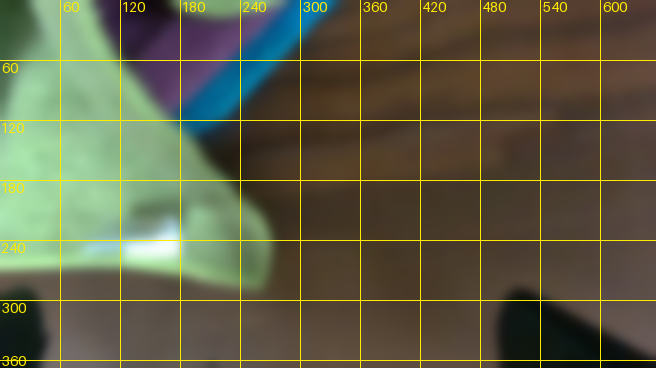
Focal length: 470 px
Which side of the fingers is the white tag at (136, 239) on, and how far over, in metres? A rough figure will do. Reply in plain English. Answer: The left/right gap between the gripper fingers and the white tag at (136, 239) measures 0.04 meters left.
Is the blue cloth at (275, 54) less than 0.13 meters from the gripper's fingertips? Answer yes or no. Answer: yes
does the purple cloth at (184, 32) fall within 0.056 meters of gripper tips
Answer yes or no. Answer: no
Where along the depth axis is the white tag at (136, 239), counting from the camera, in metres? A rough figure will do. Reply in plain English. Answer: The range from the camera to the white tag at (136, 239) is 0.16 meters.
